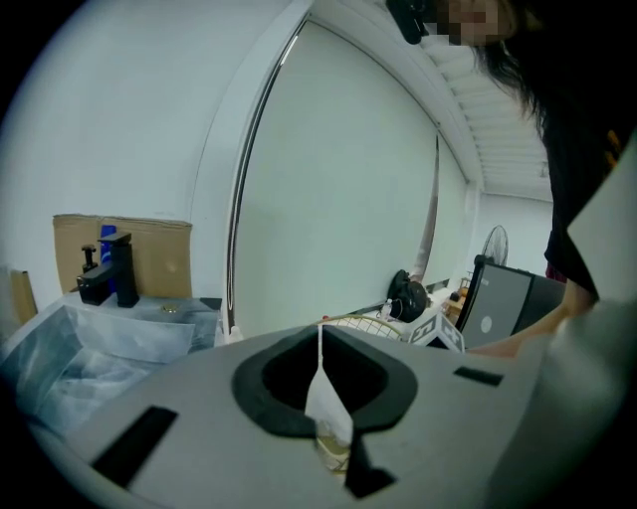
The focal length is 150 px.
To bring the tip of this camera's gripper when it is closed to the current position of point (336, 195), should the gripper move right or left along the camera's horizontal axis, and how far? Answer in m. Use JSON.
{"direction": "right", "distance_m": 0.083}

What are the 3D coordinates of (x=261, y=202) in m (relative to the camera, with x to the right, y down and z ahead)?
(-0.231, -0.199, 0.557)

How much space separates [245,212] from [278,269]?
283 mm

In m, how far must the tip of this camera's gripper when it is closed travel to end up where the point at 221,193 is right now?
0.416

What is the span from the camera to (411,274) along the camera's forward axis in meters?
1.463

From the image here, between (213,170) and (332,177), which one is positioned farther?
(332,177)

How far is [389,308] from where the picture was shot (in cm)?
103.7

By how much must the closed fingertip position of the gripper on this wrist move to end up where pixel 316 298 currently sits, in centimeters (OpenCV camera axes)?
(-2.7, 20.8, 71.1)

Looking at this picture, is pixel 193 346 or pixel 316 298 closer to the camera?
pixel 193 346

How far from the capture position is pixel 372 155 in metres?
0.818

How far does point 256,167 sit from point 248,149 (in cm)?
7.5

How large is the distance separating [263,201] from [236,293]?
396 millimetres

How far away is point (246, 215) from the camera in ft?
1.752

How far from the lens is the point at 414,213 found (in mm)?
1214

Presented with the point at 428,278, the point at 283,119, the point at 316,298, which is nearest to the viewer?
the point at 283,119

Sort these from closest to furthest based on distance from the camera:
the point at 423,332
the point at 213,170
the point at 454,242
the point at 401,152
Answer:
the point at 423,332, the point at 213,170, the point at 401,152, the point at 454,242

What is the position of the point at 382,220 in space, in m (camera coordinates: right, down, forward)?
(0.441, -0.226, 0.988)

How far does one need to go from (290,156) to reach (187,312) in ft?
2.166

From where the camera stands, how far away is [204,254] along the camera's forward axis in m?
0.352

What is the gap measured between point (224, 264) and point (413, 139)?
1644 mm

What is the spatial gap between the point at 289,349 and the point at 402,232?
1324mm

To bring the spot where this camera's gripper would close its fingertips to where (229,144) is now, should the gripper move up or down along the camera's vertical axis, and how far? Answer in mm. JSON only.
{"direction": "up", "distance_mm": 349}

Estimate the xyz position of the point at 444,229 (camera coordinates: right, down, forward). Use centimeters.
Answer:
(166.5, -31.1, 164.9)

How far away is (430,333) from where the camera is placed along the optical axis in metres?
0.153

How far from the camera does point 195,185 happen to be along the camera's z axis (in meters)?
0.309

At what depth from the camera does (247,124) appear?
33.6 centimetres

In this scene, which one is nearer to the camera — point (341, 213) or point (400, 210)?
point (341, 213)
